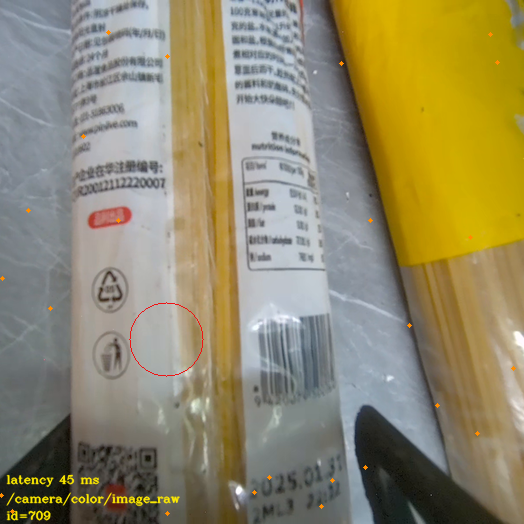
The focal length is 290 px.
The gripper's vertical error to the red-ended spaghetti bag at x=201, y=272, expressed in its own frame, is 0.05m up.
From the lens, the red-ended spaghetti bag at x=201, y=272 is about 0.08m away.
